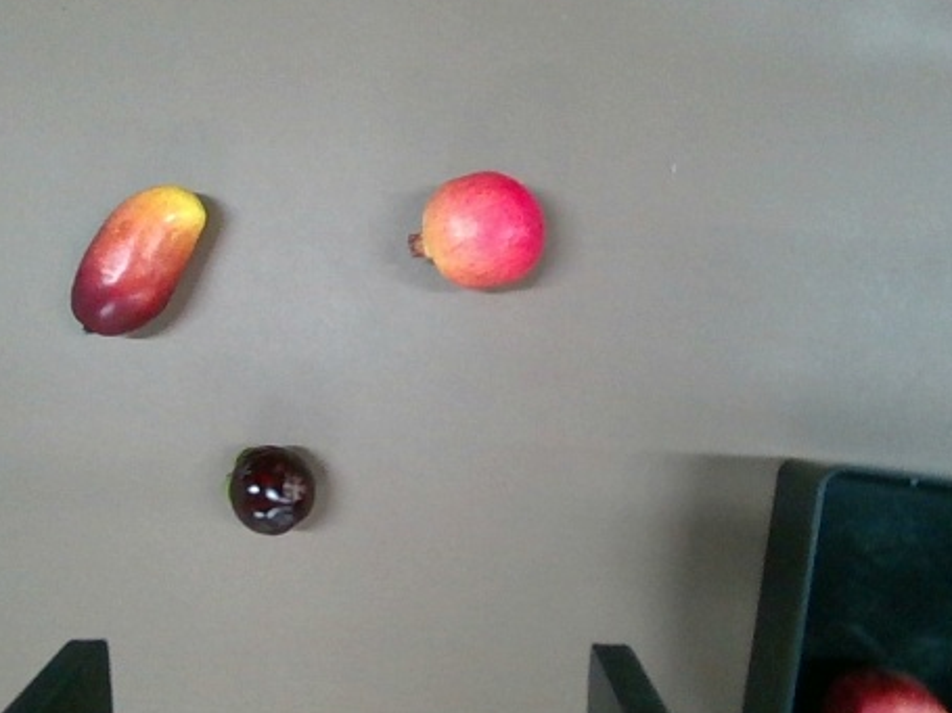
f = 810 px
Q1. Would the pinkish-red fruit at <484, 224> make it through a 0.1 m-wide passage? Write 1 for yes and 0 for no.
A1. 1

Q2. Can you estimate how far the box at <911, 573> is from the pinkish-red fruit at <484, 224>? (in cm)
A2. 36.5

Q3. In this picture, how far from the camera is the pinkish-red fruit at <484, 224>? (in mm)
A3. 498

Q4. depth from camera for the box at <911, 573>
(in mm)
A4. 532

